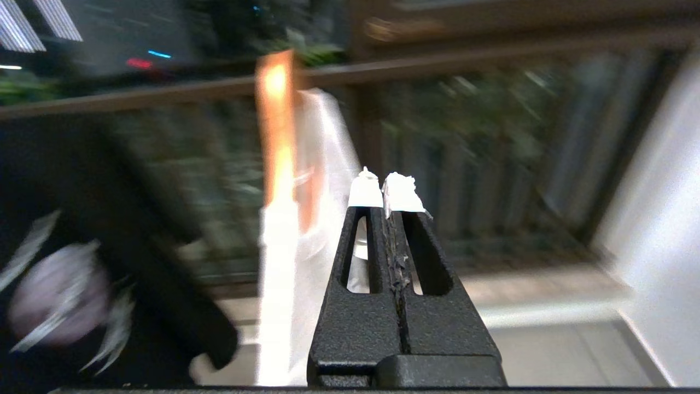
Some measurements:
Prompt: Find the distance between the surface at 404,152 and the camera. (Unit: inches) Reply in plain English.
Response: The depth is 35.9 inches.

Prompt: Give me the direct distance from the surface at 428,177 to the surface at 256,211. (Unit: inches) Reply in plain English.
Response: ~20.3 inches

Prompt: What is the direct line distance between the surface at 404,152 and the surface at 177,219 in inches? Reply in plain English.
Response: Roughly 21.7 inches in a straight line.

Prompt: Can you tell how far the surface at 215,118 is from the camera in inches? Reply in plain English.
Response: Roughly 33.0 inches from the viewpoint.

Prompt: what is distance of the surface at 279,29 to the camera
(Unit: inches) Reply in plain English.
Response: That's 27.7 inches.

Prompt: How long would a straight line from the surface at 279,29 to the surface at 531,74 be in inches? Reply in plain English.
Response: That's roughly 21.6 inches.

